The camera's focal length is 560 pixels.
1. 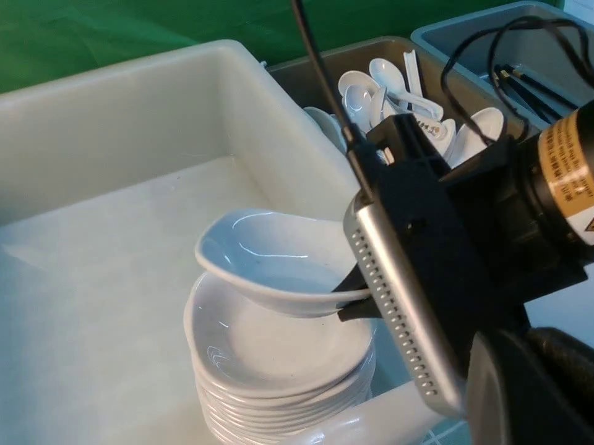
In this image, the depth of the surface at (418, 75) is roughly 0.75 m.
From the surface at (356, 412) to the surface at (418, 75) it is 0.54 m.
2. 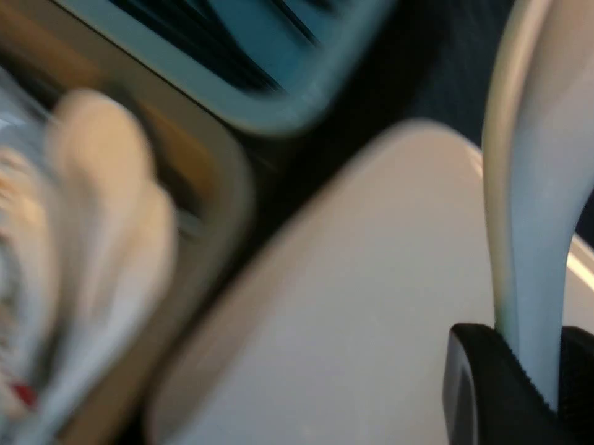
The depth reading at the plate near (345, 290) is 0.28 m.
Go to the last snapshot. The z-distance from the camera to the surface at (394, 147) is 0.29 m.
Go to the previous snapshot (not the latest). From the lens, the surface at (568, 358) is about 0.10 m away.
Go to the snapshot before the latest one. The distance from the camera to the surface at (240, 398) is 0.36 m.
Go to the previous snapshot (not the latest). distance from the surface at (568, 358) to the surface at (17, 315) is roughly 0.60 m
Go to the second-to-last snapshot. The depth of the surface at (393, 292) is 0.21 m.
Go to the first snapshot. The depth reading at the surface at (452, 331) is 0.20 m.
